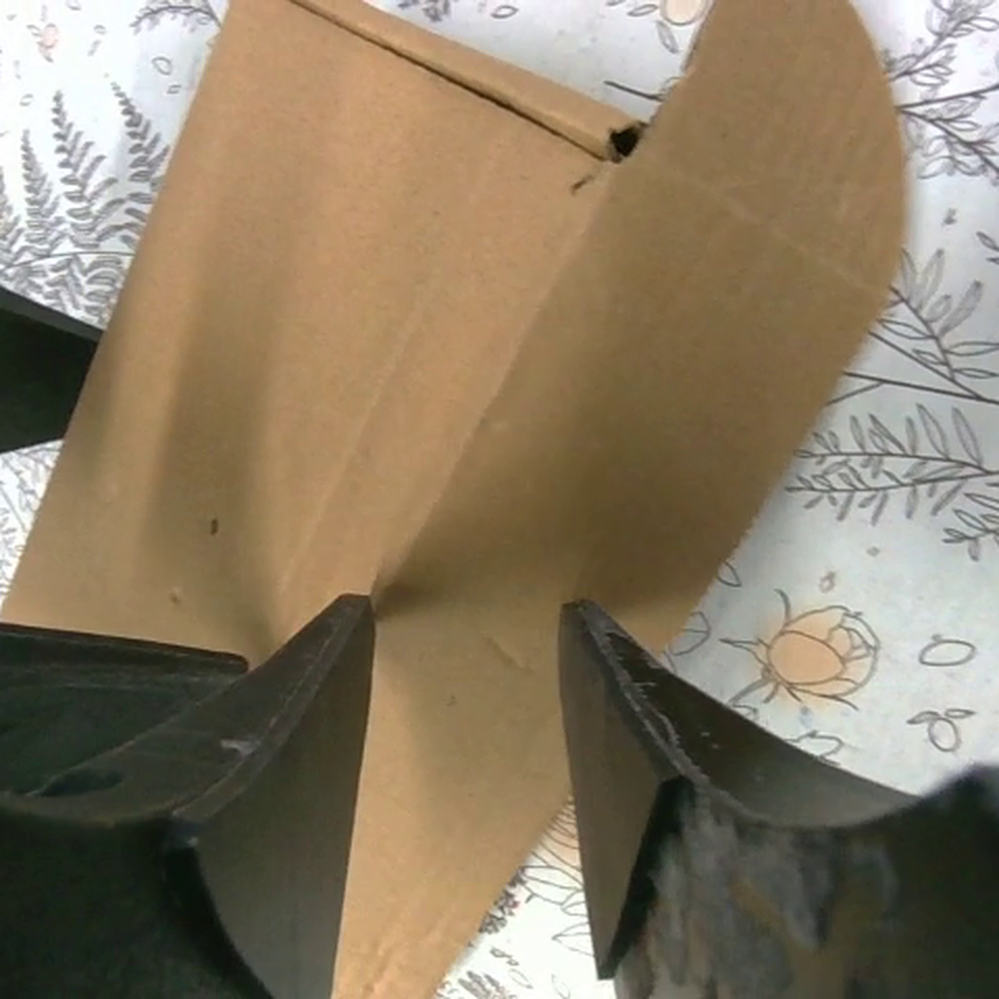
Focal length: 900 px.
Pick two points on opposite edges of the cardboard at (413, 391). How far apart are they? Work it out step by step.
Actual size ~ 12.9 cm
Endpoints: (146, 231), (712, 570)
Size in pixels = sqrt((712 - 146)**2 + (570 - 231)**2) = 660 px
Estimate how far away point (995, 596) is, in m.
0.15
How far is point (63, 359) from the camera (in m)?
0.20
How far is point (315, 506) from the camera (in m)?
0.16
